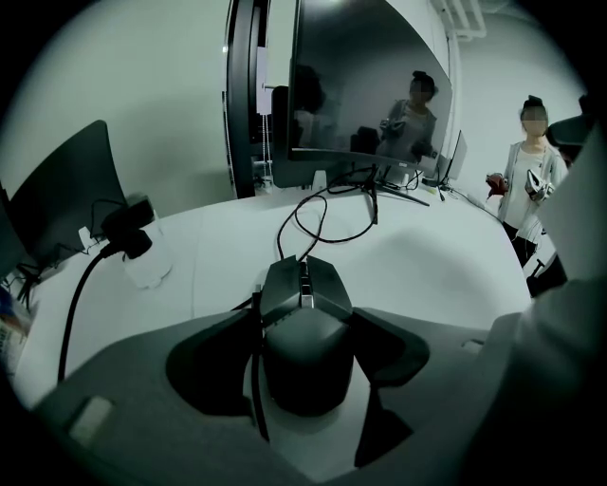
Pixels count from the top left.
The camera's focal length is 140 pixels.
depth from camera for the spot at <195, 207>
Approximately 43.5 cm

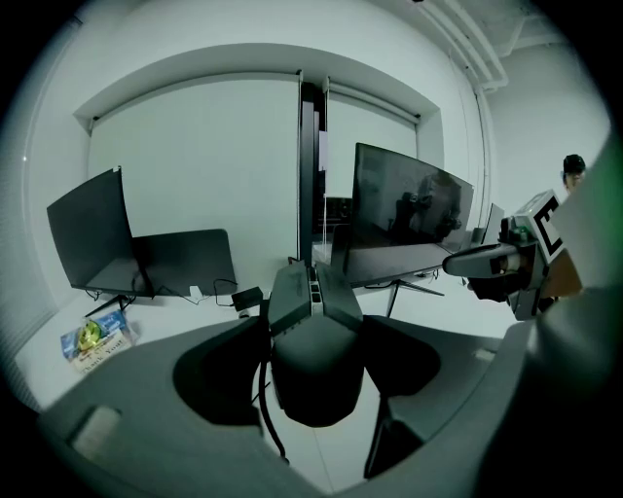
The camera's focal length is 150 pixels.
depth from camera for the mouse located at <316, 341>
Approximately 7.6 cm

